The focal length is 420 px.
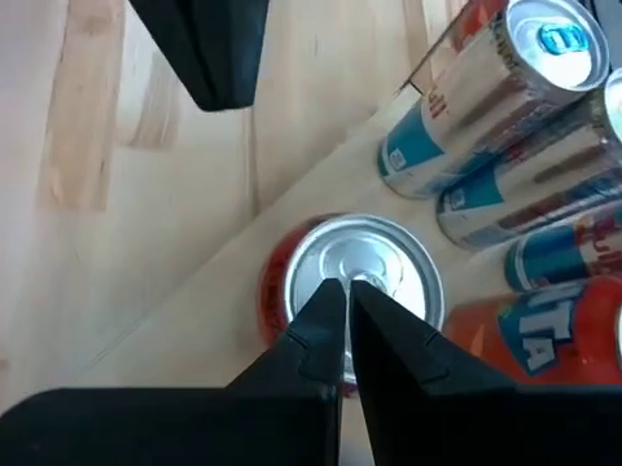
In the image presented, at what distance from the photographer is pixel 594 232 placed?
0.751ft

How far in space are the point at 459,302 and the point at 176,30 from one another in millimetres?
250

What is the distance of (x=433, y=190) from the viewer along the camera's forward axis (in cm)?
27.5

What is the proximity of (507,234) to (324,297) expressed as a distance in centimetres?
20.0

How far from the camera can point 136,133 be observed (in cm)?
30.2

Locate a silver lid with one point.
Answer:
(357, 271)

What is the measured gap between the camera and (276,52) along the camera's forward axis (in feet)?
1.15

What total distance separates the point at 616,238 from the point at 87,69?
1.170 feet

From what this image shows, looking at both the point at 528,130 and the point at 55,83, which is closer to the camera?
the point at 528,130

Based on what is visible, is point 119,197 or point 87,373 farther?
point 119,197

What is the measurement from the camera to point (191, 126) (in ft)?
1.03

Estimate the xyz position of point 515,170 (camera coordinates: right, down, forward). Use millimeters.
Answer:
(108, -33, 221)

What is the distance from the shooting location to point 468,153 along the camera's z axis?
0.23 m

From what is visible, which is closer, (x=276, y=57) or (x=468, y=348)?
(x=468, y=348)

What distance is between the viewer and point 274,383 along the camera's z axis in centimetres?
5.9

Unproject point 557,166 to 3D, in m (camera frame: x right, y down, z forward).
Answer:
(0.117, -0.032, 0.198)

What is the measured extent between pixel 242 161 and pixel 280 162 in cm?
2.9

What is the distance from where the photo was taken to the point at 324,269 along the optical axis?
5.00 inches
